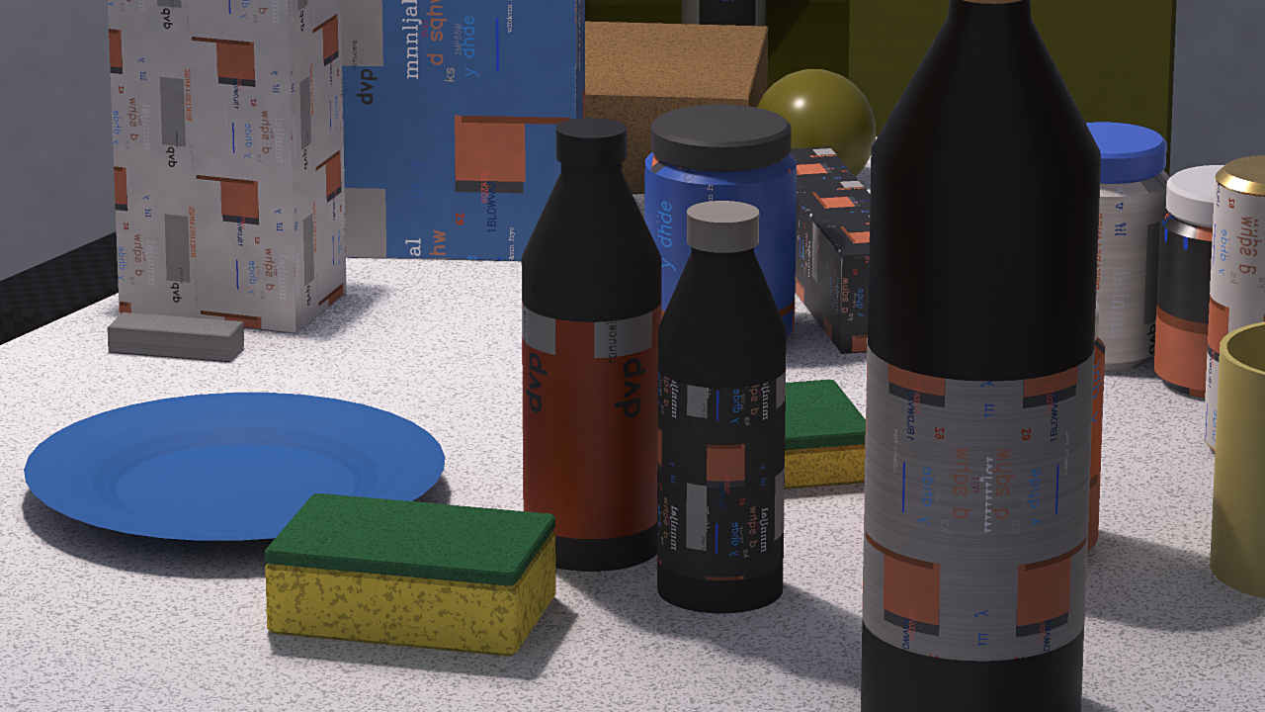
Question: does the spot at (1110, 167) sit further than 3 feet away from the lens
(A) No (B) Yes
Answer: B

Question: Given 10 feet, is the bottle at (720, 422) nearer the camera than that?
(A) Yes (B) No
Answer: A

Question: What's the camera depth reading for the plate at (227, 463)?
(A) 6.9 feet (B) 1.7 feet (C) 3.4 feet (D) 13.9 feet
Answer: A

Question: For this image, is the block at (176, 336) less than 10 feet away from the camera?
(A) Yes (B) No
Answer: A

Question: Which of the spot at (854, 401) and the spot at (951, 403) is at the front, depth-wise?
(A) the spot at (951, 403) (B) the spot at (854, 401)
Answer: A

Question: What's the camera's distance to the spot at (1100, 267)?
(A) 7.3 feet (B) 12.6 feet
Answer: A

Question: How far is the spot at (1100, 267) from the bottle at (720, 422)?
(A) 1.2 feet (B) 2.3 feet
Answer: A

